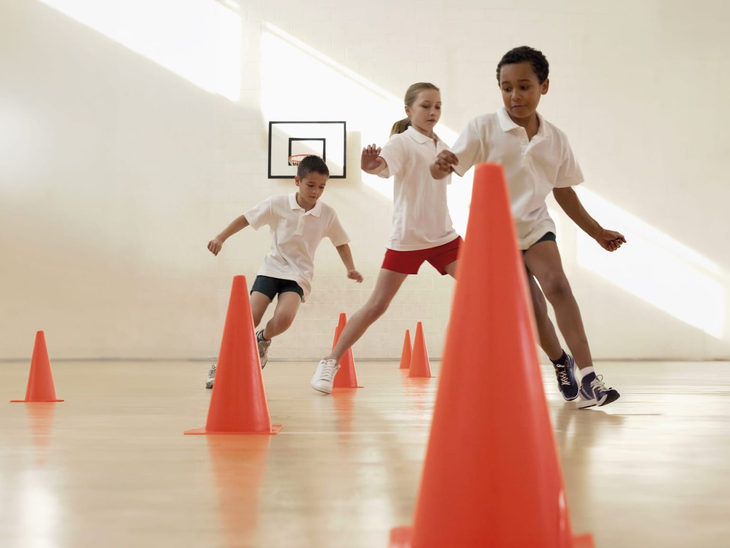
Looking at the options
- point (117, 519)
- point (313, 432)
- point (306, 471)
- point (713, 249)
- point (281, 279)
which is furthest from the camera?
point (713, 249)

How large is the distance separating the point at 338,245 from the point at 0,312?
13.6ft

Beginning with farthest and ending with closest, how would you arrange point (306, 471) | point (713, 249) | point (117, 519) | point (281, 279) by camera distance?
point (713, 249)
point (281, 279)
point (306, 471)
point (117, 519)

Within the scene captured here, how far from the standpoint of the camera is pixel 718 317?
22.4 feet

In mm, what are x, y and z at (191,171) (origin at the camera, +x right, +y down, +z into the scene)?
(-1625, -955, 7004)

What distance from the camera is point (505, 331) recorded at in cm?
95

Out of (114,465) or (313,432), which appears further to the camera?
(313,432)

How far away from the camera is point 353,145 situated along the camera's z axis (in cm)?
694

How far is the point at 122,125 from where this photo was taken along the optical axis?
7.04m

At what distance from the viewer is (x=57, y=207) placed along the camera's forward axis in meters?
6.99

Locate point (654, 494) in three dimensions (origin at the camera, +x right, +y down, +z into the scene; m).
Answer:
(0.49, 0.37, 1.25)

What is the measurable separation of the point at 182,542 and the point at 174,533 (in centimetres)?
5

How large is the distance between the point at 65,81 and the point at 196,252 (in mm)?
2017

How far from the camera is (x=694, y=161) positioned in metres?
6.97

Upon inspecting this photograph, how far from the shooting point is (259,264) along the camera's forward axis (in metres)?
6.81

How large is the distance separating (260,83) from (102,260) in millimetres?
2210

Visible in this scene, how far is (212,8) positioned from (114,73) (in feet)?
3.62

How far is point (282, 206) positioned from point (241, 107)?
3.20 metres

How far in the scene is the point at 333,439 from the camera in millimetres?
1927

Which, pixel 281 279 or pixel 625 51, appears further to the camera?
pixel 625 51

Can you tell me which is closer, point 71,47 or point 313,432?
point 313,432

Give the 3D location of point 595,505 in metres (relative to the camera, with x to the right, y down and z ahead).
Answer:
(0.36, 0.37, 1.17)

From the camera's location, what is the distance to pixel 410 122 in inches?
143
